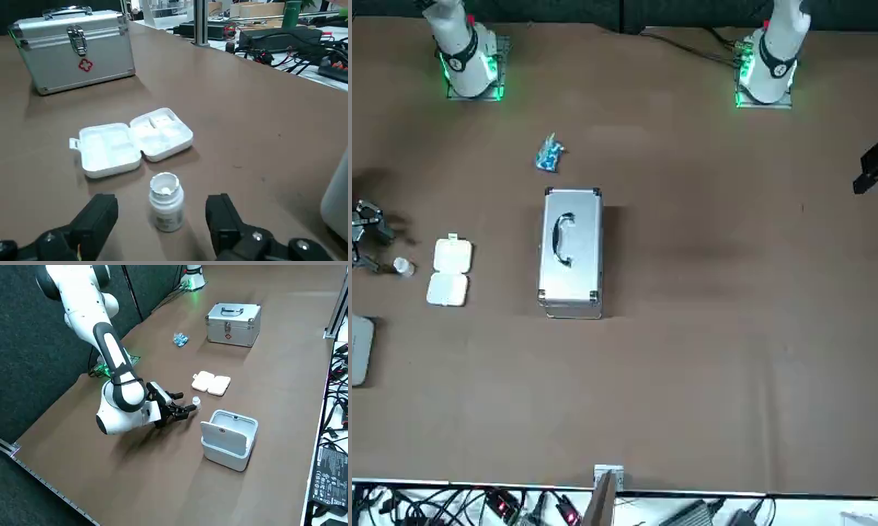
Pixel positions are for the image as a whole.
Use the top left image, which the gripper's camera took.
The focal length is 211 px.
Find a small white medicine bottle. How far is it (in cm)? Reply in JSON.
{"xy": [164, 202], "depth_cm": 18.6}
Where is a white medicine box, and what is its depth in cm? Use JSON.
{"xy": [136, 143], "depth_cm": 31.0}
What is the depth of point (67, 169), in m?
0.294
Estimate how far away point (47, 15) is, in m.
0.478
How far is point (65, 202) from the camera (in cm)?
24.7
